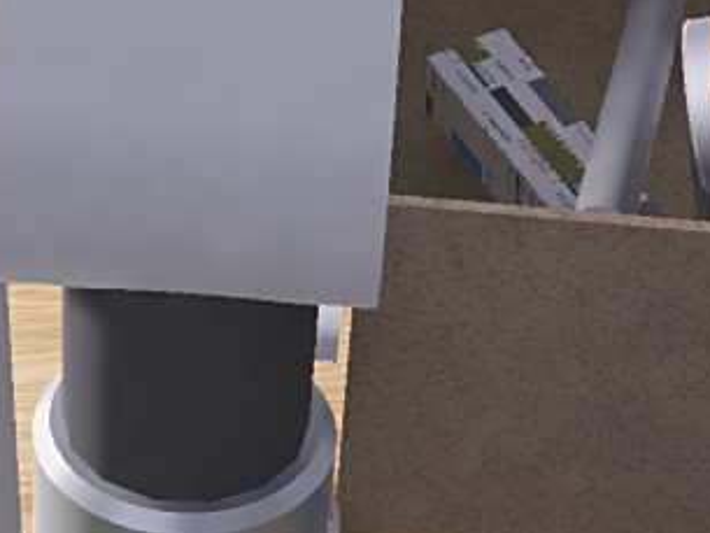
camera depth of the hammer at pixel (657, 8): 117.6 centimetres
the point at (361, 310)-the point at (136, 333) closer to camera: The point at (136, 333)
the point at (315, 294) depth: 43.5 centimetres
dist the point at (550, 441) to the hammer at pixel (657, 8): 22.5 centimetres
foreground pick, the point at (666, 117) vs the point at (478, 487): The point at (478, 487)
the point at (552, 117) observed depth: 121.2 centimetres
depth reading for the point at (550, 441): 107.3 centimetres
